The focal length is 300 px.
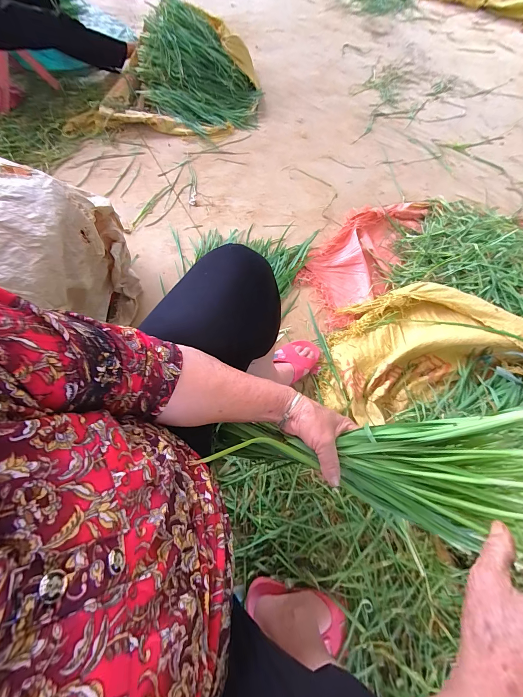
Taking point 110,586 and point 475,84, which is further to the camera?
point 475,84

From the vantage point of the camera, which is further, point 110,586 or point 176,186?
point 176,186

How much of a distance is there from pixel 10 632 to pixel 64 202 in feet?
2.290

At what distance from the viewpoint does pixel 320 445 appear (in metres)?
0.377

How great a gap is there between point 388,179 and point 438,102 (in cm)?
73.4

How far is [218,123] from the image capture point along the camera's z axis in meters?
1.273

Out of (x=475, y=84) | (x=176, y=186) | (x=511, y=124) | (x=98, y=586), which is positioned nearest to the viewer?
(x=98, y=586)

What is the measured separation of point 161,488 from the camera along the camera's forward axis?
0.919ft

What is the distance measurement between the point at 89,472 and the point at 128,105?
1.824 meters

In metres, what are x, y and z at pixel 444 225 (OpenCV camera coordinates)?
(0.654, -0.450, 1.032)

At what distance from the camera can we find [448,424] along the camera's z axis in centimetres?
33.4

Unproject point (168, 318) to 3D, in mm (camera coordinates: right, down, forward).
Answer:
(-129, -45, 401)

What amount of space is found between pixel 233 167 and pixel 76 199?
77.8cm

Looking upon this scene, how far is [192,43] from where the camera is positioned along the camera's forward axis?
1.264 m

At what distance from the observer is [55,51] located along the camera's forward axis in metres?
1.397

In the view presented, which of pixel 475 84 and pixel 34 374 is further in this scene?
pixel 475 84

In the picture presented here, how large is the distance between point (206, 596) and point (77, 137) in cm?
173.6

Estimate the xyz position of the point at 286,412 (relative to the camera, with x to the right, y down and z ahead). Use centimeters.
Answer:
(3.1, 7.8, 39.9)

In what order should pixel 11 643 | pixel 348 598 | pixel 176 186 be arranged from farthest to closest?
pixel 176 186 → pixel 348 598 → pixel 11 643

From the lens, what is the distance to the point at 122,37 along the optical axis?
1718mm

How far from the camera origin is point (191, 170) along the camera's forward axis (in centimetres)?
117.9

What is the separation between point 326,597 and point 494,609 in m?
0.484

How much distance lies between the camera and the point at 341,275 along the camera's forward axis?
972 mm
